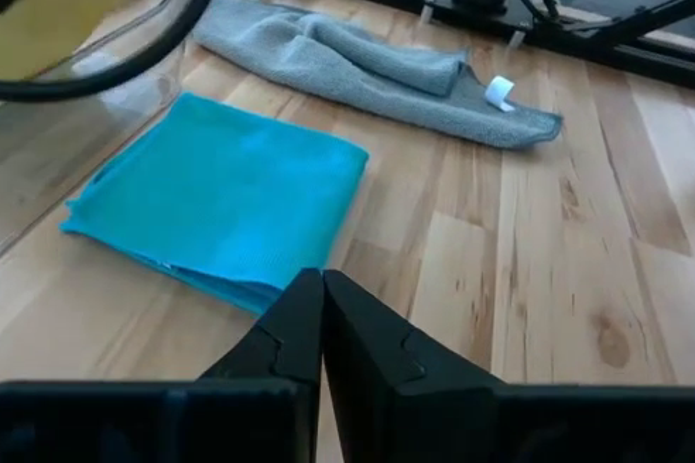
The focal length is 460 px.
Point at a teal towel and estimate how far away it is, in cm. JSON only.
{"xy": [219, 199], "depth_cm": 26.8}
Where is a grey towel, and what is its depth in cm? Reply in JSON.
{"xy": [307, 51], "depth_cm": 39.8}
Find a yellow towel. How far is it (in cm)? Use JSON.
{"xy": [6, 45], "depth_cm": 25.7}
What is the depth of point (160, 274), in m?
0.24
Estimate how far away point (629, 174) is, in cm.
36.8
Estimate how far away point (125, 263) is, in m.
0.24
